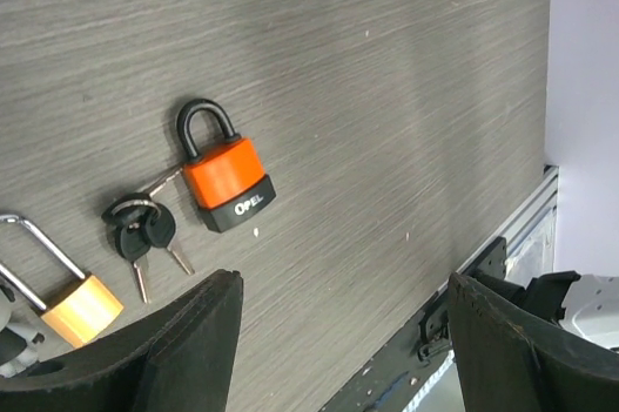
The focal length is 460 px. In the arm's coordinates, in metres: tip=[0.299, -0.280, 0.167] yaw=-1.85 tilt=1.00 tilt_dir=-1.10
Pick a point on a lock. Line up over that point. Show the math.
Lock: at (87, 309)
Where the gripper would land: (147, 212)
Gap right in the picture ≈ -0.034 m
Gap up in the picture ≈ -0.043 m
Picture right, in the arm's axes = (cos(yaw), sin(yaw)) = (cos(-1.85), sin(-1.85)) = (-0.276, -0.961)
Picture up, in the arm's axes = (-sin(yaw), cos(yaw)) = (0.961, -0.276)
Move = gap right · picture right + gap up · picture up = -0.034 · (-0.276, -0.961) + (-0.043) · (0.961, -0.276) = (-0.032, 0.045) m
Target = tip + move = (0.299, -0.280) + (-0.032, 0.045) = (0.267, -0.235) m
Distance to move = √((-0.032)² + 0.045²) = 0.055 m
Already lined up (within 0.02 m)? 0.055 ≥ 0.02, so no
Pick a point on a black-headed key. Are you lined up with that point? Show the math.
Black-headed key: at (160, 225)
Where the gripper would land: (147, 212)
Gap right in the picture ≈ 0.007 m
Gap up in the picture ≈ -0.010 m
Picture right, in the arm's axes = (cos(yaw), sin(yaw)) = (cos(-1.85), sin(-1.85)) = (-0.276, -0.961)
Picture up, in the arm's axes = (-sin(yaw), cos(yaw)) = (0.961, -0.276)
Move = gap right · picture right + gap up · picture up = 0.007 · (-0.276, -0.961) + (-0.010) · (0.961, -0.276) = (-0.012, -0.004) m
Target = tip + move = (0.299, -0.280) + (-0.012, -0.004) = (0.287, -0.284) m
Distance to move = √((-0.012)² + (-0.004)²) = 0.013 m
Lined up (within 0.02 m)? 0.013 < 0.02, so yes
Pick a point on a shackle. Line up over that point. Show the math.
Shackle: at (196, 106)
Where the gripper would land: (147, 212)
Gap right in the picture ≈ 0.034 m
Gap up in the picture ≈ 0.052 m
Picture right, in the arm's axes = (cos(yaw), sin(yaw)) = (cos(-1.85), sin(-1.85)) = (-0.276, -0.961)
Picture up, in the arm's axes = (-sin(yaw), cos(yaw)) = (0.961, -0.276)
Move = gap right · picture right + gap up · picture up = 0.034 · (-0.276, -0.961) + 0.052 · (0.961, -0.276) = (0.041, -0.047) m
Target = tip + move = (0.299, -0.280) + (0.041, -0.047) = (0.340, -0.327) m
Distance to move = √(0.041² + (-0.047)²) = 0.062 m
Already lined up (within 0.02 m)? 0.062 ≥ 0.02, so no
